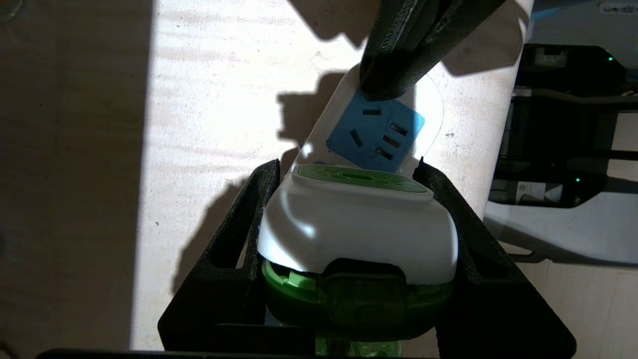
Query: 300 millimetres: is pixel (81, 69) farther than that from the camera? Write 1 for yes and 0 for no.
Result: 0
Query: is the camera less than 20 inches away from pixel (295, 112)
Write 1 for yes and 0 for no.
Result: 1
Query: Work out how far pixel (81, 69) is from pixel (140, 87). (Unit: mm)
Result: Estimated: 35 millimetres.
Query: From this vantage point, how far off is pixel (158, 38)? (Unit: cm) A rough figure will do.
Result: The depth is 18 centimetres.
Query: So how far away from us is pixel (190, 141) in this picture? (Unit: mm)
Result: It's 184 millimetres away.
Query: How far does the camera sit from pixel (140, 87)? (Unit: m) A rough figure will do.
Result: 0.18 metres from the camera.
